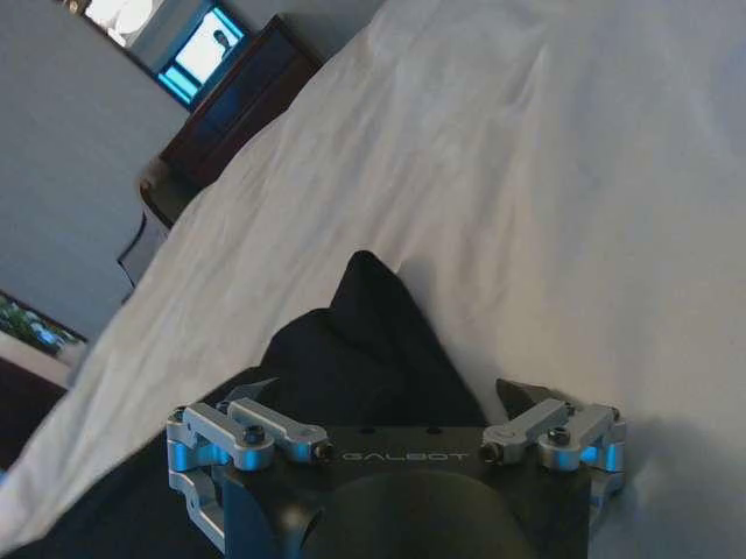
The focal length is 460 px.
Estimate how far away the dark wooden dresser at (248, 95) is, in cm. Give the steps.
Real size ≈ 116.5 cm
Endpoints: (174, 175), (299, 42)
Size in pixels = √((299 − 174)² + (175 − 42)²) = 183 px
Depth = focal length × real size / size in pixels = 460 × 116.5 / 183 = 292.8 cm
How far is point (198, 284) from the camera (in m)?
0.62
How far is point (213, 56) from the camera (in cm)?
307.1
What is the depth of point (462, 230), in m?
0.27
